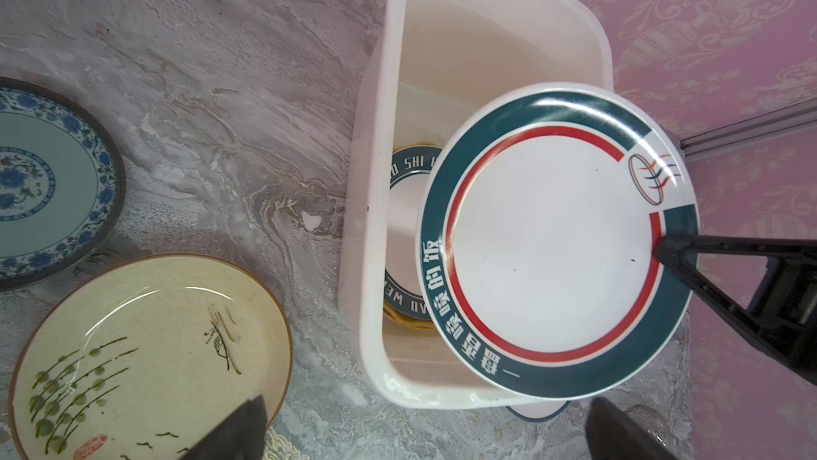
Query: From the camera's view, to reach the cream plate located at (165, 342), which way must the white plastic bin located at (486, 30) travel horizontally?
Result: left
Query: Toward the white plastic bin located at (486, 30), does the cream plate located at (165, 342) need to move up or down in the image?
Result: up
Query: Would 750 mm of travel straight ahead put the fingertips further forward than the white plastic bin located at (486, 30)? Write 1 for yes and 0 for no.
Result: 1
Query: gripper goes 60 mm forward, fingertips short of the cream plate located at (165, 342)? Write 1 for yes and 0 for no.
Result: 1
